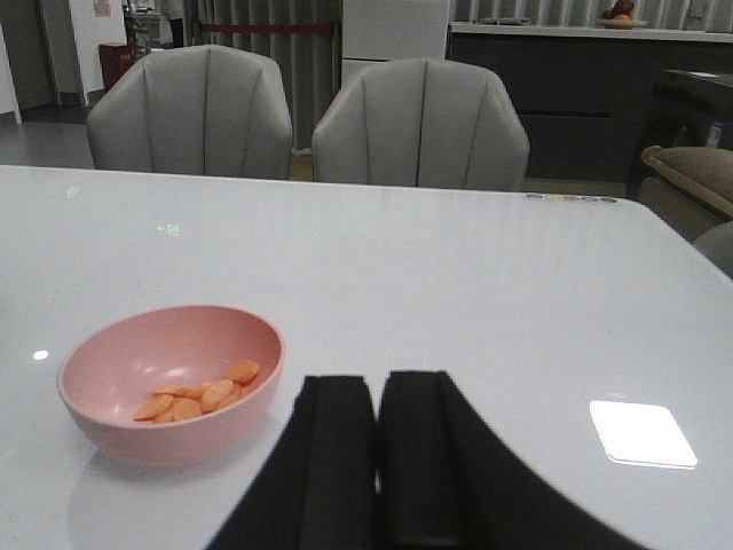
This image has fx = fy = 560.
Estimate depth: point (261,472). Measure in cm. 8.3 centimeters
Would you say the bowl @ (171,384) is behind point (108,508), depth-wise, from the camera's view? yes
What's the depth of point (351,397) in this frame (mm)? 100 millimeters
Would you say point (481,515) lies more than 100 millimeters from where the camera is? no
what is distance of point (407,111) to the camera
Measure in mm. 1306 millimeters
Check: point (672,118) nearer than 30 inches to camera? no
